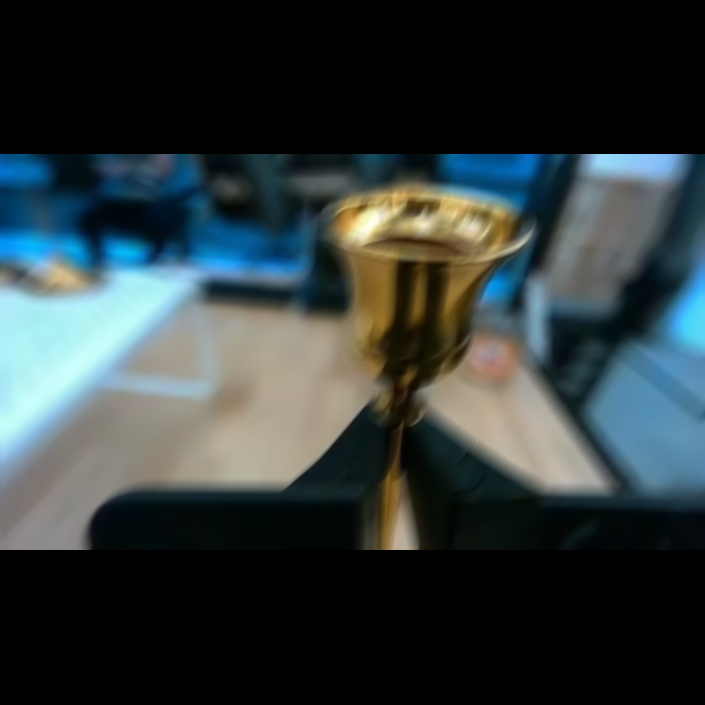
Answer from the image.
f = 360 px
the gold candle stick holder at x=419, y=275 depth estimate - 0.069 meters.
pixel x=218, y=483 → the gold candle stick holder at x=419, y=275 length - 0.347 meters.
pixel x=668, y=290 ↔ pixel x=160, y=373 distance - 0.892 meters.
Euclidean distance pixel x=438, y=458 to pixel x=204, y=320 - 0.623 meters.
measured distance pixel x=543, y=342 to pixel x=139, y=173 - 2.379 meters.
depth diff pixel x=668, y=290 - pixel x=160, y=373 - 0.188 meters.
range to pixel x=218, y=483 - 0.349 meters.
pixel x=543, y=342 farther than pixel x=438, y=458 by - 0.558 meters.
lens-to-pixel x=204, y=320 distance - 0.620 meters.
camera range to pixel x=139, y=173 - 2.054 meters.
